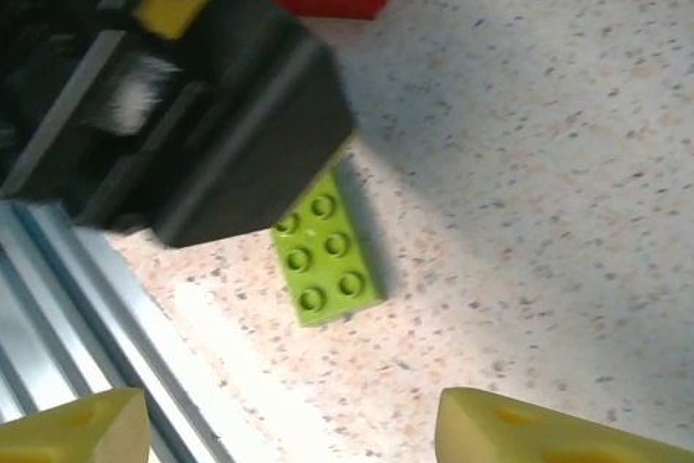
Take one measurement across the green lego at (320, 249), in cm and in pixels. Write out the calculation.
Real size ≈ 3.1 cm
Edge pixels: (281, 265), (356, 236)
Size in pixels = sqrt((356 - 281)^2 + (265 - 236)^2) = 80 px
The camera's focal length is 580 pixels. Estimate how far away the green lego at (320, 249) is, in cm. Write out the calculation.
Depth = focal length * real size / size in pixels = 580 * 3.1 / 80 = 22.5 cm
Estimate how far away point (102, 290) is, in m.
0.277
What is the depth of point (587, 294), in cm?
20.3
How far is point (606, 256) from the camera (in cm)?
20.4
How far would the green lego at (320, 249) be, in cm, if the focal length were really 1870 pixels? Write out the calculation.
Depth = focal length * real size / size in pixels = 1870 * 3.1 / 80 = 72.5 cm
